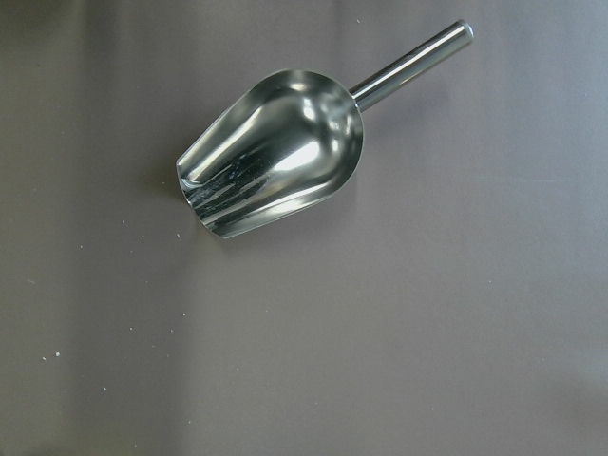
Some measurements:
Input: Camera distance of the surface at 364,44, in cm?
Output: 35.7 centimeters
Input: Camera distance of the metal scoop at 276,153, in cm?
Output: 32.9 centimeters
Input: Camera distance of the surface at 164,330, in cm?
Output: 34.9 centimeters
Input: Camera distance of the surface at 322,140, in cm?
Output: 32.9 centimeters
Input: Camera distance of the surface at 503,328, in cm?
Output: 36.6 centimeters
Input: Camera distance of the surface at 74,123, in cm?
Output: 34.3 centimeters
